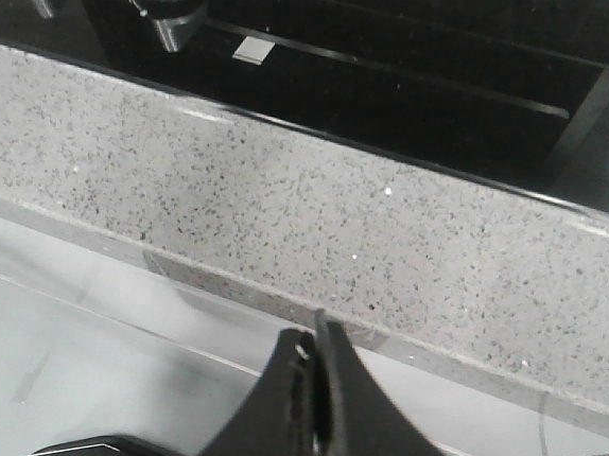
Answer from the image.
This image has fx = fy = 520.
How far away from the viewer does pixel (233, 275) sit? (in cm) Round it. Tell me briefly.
Pixel (233, 275) lies at roughly 24 cm from the camera.
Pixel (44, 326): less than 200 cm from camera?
Yes.
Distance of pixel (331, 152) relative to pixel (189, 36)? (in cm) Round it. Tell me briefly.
The straight-line distance between pixel (189, 36) and pixel (331, 152) is 11 cm.
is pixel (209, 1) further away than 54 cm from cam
No.
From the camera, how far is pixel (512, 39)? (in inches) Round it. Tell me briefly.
From the lens, pixel (512, 39) is about 11 in away.
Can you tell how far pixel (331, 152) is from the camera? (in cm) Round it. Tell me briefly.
The z-distance from the camera to pixel (331, 152) is 27 cm.
